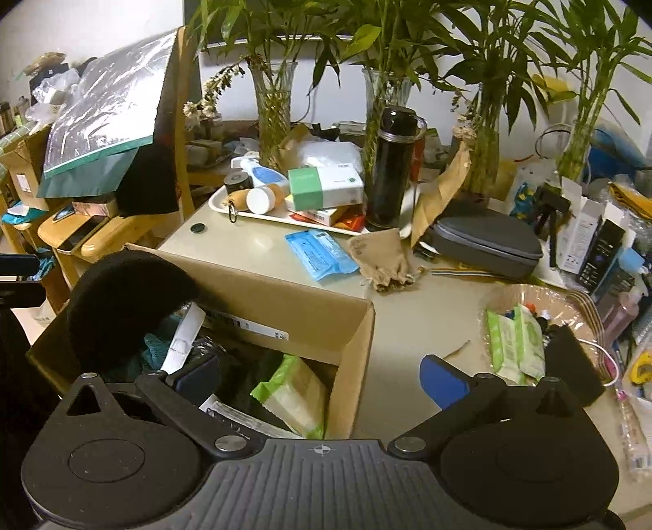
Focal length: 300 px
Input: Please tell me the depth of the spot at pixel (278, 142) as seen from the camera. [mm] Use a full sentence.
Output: From the lens, the spot at pixel (278, 142) is about 681mm away.
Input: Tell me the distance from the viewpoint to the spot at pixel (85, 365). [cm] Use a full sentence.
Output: The spot at pixel (85, 365) is at a depth of 19.3cm.
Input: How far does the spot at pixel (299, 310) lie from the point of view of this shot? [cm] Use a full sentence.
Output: Seen from the camera, the spot at pixel (299, 310) lies at a depth of 25.7cm.
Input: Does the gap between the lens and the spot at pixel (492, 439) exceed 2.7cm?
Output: Yep
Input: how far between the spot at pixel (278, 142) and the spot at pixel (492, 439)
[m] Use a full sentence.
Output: Taking depth into account, the spot at pixel (278, 142) and the spot at pixel (492, 439) are 0.744m apart.
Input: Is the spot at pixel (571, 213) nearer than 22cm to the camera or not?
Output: Nope
